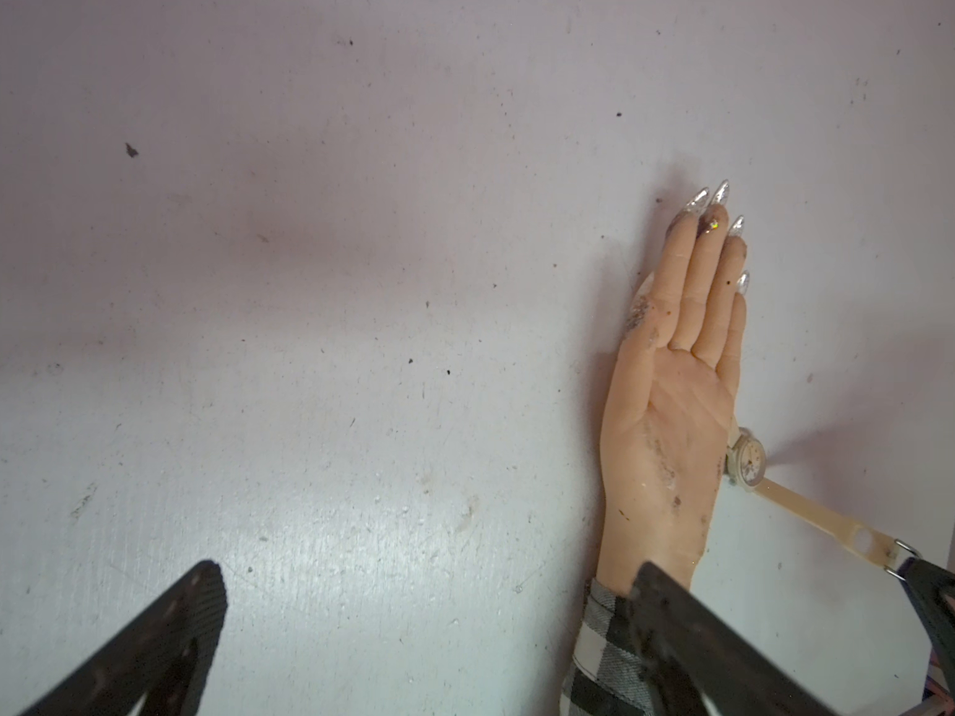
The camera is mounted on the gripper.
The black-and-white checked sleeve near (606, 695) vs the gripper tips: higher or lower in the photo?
lower
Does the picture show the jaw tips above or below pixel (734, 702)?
above
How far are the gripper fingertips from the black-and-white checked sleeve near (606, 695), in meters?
0.180
